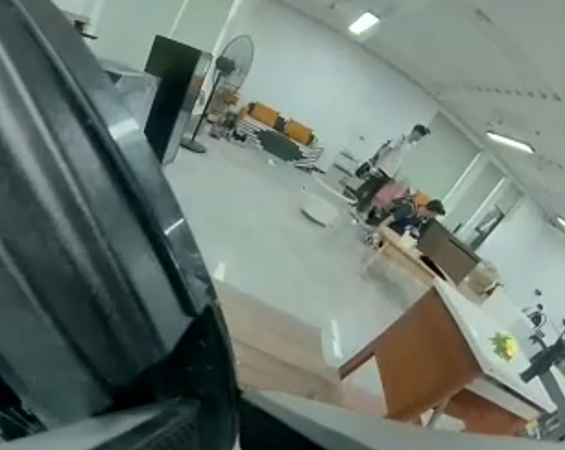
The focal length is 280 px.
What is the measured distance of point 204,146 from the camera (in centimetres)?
346.0

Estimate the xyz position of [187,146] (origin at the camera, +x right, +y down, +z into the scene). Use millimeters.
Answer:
(-1108, -977, 3204)

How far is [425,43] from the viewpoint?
3.79 meters

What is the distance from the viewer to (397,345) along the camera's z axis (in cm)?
99.6

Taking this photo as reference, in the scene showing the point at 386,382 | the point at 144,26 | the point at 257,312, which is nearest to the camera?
the point at 386,382

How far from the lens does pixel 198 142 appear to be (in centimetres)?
345.4

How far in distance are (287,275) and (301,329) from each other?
596mm

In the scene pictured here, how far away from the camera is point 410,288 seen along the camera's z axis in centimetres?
344.6

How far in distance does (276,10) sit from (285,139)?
7.927ft

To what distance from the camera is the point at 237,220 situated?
2.31 metres

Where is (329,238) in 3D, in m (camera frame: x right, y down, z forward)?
(0.523, 0.149, 3.149)

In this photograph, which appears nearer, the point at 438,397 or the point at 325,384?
the point at 438,397

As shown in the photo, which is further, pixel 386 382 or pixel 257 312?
pixel 257 312

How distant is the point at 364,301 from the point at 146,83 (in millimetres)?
2240

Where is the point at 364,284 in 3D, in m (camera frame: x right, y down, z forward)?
(0.790, 0.552, 2.639)

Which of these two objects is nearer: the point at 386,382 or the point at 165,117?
the point at 386,382

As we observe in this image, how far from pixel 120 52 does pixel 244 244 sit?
6.316ft

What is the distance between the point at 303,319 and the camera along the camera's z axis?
162.5 centimetres

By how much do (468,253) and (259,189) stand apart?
3.12m

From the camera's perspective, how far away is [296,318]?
160.4cm

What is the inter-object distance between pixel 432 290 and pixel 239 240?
4.434ft

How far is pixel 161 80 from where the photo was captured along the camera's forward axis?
1980 mm

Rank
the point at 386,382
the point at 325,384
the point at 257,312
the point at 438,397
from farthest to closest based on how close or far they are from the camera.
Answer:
the point at 257,312 → the point at 325,384 → the point at 386,382 → the point at 438,397
